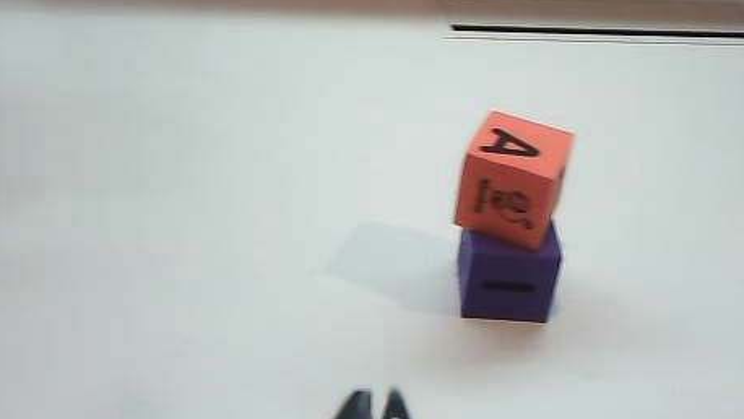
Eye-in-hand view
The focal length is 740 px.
the on-screen vertical direction for getting the orange block at (517, 156) to the purple block at (509, 278) is down
the way the purple block at (509, 278) has to move sideways to be horizontally centred in the shot: left.
